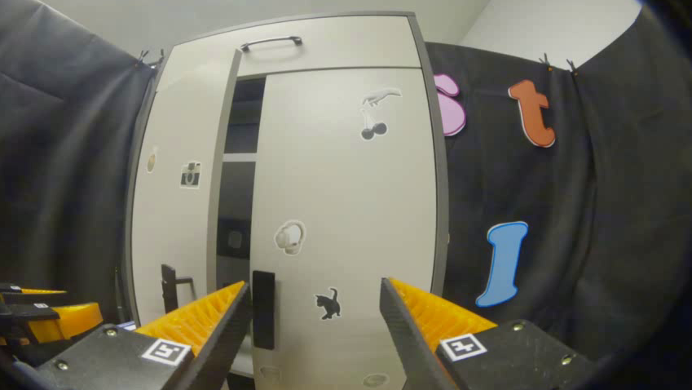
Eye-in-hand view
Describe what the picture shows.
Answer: A gripper with two orange-padded fingers faces a pale cabinet decorated with stickers, with black curtains around it and colourful letter shapes hanging on the right.
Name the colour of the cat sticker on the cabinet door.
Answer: Black.
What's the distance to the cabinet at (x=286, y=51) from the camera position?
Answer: ~37.4 centimetres
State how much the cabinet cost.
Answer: Can't tell from the photo.
